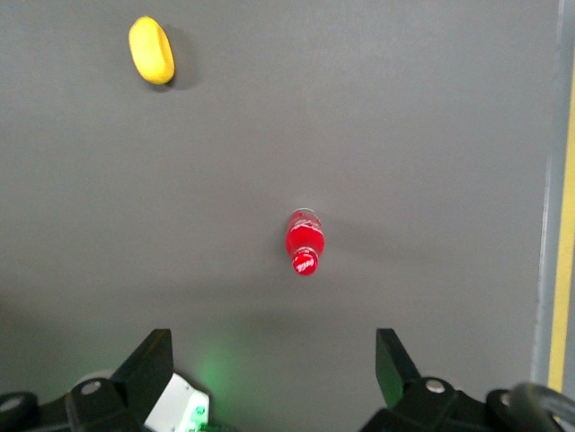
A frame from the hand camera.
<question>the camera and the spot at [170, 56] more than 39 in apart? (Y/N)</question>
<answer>N</answer>
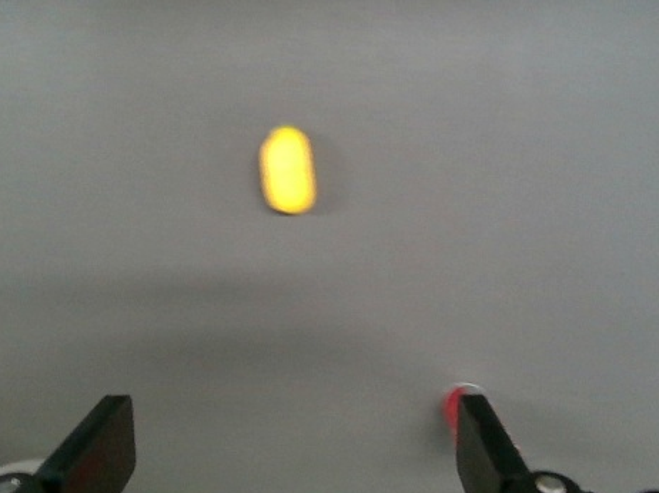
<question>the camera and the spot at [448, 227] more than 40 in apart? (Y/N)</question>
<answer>N</answer>
